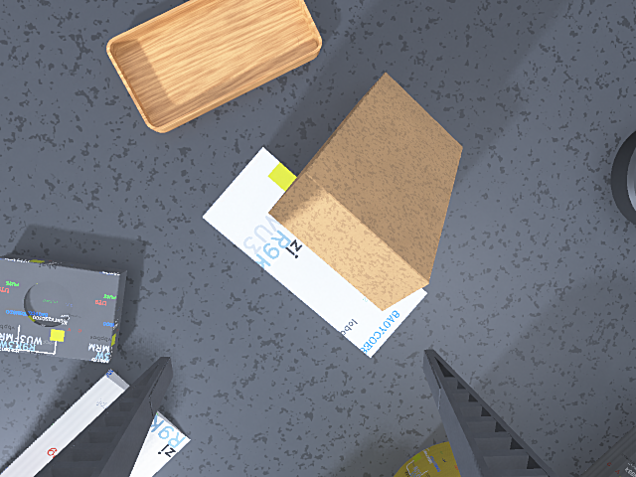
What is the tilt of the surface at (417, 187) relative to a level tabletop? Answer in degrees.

50°

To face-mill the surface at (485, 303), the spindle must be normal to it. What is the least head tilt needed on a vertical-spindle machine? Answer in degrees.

0°

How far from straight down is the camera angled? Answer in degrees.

9°

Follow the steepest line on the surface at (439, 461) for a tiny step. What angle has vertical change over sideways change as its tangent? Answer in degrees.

86°

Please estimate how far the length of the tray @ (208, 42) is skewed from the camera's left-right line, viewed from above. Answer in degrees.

27°

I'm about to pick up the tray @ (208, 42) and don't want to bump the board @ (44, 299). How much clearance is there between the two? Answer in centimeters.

10 cm

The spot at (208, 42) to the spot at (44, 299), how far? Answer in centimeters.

22 cm

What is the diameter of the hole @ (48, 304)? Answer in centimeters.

3 cm

